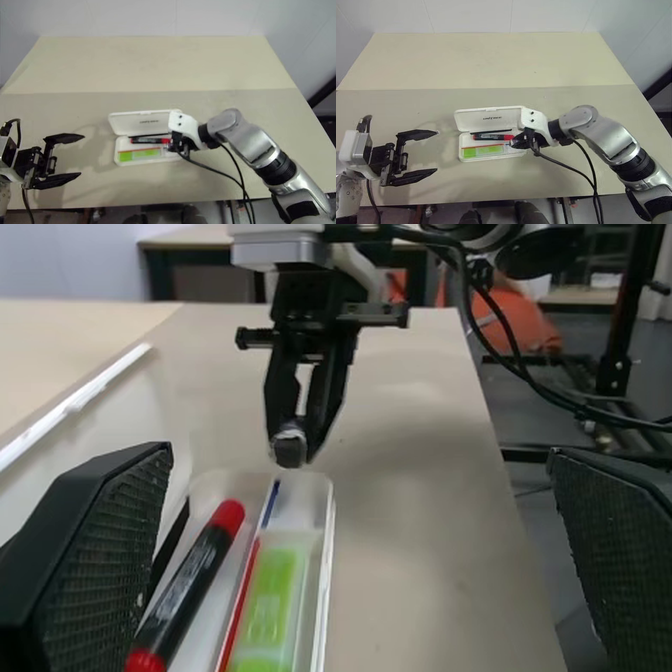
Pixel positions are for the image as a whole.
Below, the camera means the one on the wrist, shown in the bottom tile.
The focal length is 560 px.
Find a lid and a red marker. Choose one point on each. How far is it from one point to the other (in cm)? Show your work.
Lid: at (28, 443), depth ~ 18.3 cm
Red marker: at (185, 582), depth ~ 26.4 cm
Difference across the image ~ 7.5 cm
Depth difference = 26.4 - 18.3 = 8.1 cm
Distance = sqrt(difference across the image**2 + depth difference**2) = sqrt(7.5**2 + 8.1**2) = 11.0 cm
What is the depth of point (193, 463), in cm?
40.0
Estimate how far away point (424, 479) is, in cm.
38.1
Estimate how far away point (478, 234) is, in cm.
39.0
